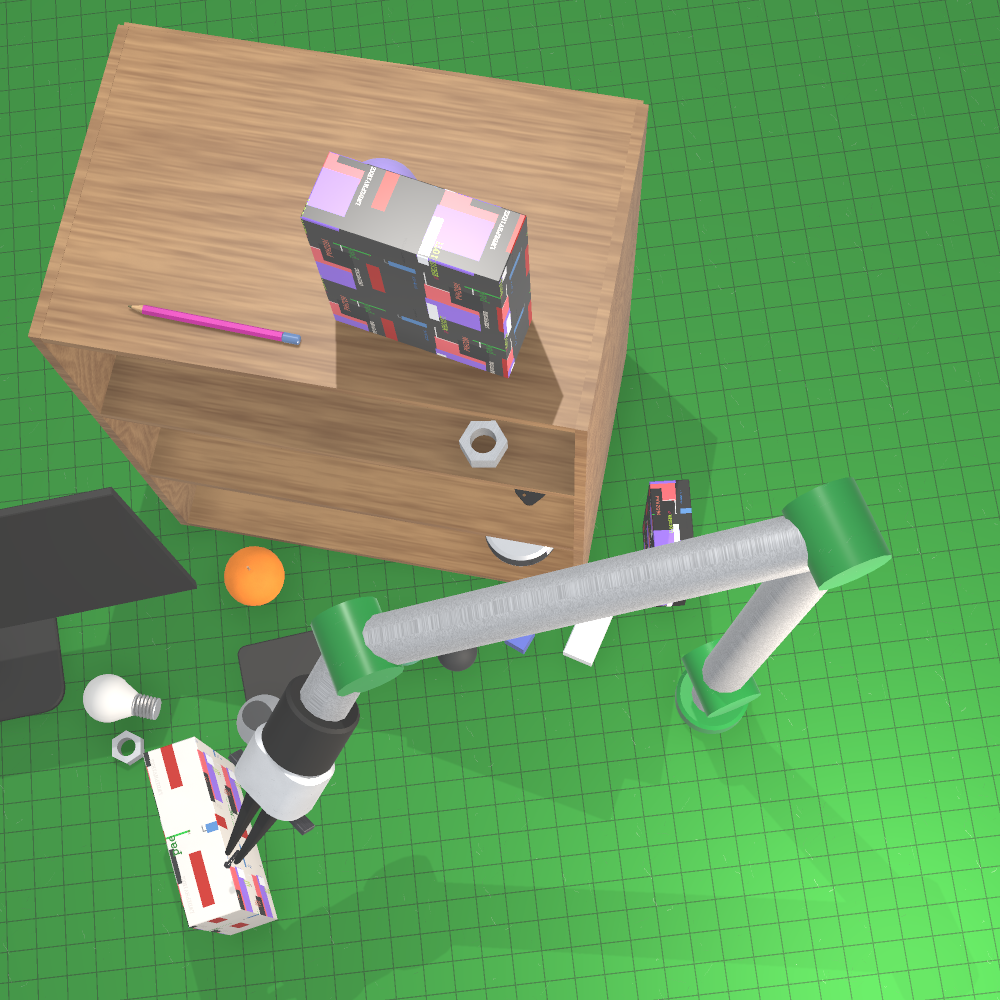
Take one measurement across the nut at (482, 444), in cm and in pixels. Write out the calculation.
True size: about 4.3 cm
Opposite edges: (460, 444), (507, 444)
Size in the image = 507 - 460 = 47 px
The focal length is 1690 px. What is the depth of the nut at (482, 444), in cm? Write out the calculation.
Depth = focal length * true size / size in the image = 1690 * 4.3 / 47 = 154.6 cm
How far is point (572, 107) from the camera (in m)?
1.450
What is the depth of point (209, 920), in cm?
163.1
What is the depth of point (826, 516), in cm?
126.1
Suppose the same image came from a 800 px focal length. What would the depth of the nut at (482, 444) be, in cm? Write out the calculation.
Depth = focal length * true size / size in the image = 800 * 4.3 / 47 = 73.2 cm
